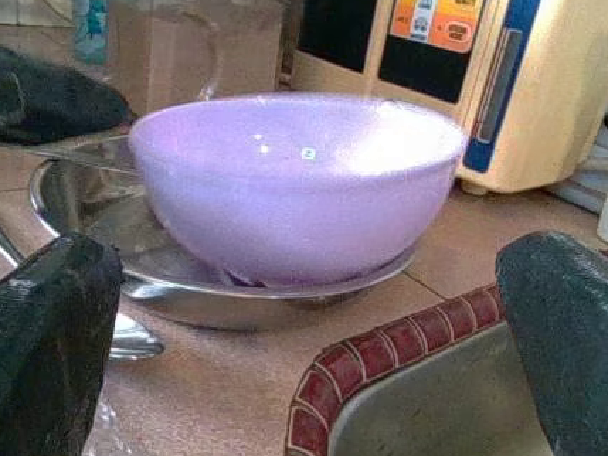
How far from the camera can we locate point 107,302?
0.288ft

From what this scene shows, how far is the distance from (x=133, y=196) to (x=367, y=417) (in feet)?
0.523

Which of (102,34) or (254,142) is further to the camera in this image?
(102,34)

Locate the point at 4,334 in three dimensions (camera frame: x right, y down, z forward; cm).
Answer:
(-3.4, 1.2, 6.3)

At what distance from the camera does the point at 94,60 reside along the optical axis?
0.593 metres

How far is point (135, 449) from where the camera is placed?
16.6 centimetres

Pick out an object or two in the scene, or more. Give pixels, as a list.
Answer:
- bowl (291, 176)

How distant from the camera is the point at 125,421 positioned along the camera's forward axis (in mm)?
174

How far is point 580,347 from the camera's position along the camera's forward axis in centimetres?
7.9

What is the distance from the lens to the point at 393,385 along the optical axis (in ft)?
0.792

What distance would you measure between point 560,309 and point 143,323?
16.4 centimetres

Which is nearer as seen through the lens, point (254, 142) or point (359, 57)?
point (254, 142)

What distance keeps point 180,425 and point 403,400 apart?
11.0 centimetres

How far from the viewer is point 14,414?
0.192ft

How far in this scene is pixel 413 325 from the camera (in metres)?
0.258

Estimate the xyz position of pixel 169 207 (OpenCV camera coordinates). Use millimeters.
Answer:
(-51, -8, 209)

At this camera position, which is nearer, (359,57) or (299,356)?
(299,356)

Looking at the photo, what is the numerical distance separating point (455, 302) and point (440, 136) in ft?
0.266
